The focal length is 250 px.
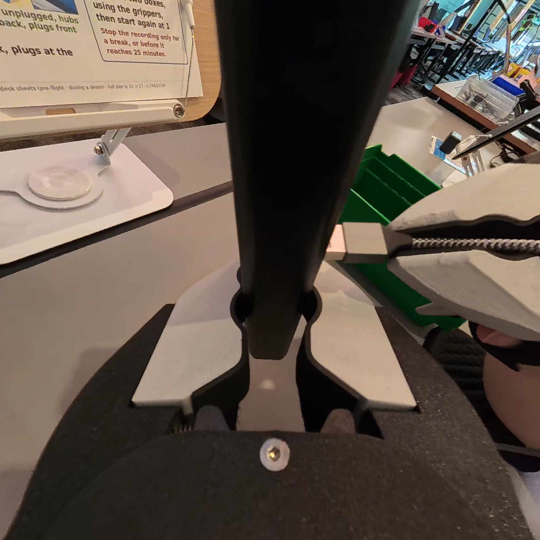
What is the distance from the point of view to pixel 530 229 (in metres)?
0.088

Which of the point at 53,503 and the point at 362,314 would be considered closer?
the point at 53,503

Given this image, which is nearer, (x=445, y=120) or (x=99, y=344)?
(x=99, y=344)

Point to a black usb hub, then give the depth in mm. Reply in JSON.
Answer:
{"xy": [305, 138], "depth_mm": 44}

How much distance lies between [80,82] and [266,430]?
34.6 centimetres

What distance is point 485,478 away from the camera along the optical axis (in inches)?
1.86

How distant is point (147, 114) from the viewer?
0.241m

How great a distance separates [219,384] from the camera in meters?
0.066

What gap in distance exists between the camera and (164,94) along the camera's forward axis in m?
0.257

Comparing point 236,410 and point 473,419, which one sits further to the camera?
point 236,410

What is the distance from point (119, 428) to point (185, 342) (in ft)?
0.086

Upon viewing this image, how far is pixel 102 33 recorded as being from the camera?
0.686 ft

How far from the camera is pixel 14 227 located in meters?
0.284

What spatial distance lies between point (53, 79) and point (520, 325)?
1.025 ft

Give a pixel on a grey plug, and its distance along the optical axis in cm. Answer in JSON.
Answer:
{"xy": [363, 242], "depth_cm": 8.3}

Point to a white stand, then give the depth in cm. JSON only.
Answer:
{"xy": [64, 200], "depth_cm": 31.7}

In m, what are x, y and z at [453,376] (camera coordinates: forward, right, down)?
(0.320, 0.241, 0.141)

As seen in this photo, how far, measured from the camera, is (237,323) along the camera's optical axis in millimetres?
87

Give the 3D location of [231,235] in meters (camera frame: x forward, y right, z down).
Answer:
(0.377, -0.055, -0.050)

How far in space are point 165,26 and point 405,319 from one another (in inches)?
17.64
